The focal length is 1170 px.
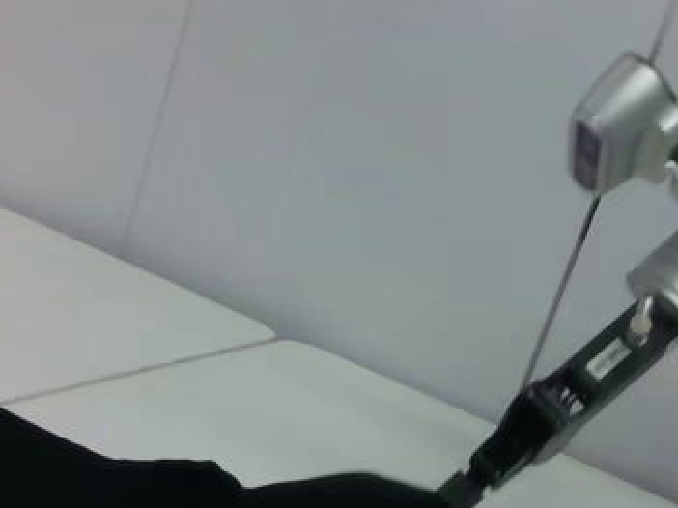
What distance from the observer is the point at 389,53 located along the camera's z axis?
2.901ft

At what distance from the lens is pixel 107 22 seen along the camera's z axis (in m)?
0.967

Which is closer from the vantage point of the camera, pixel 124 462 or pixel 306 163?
pixel 124 462

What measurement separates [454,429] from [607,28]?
29.6cm

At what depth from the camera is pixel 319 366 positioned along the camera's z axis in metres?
0.872

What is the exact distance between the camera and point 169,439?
641mm

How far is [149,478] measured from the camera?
557mm

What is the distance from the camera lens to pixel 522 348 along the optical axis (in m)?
0.863

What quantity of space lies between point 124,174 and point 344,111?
201mm

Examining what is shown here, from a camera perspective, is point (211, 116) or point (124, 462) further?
point (211, 116)

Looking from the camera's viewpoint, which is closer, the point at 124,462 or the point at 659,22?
the point at 124,462

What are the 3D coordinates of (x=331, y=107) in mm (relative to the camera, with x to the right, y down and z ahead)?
(-6, -111, 905)

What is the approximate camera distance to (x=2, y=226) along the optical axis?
95.6cm

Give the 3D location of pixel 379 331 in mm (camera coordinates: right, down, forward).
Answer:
(31, 60, 905)

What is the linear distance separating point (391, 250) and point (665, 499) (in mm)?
268

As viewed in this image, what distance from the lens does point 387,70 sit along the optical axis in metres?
0.885

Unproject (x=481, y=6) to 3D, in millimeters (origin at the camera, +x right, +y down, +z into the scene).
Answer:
(101, -175, 856)

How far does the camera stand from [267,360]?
0.845 meters

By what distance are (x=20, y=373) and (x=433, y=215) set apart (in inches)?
13.62

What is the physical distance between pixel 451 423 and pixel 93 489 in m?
0.357

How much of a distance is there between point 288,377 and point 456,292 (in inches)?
5.83
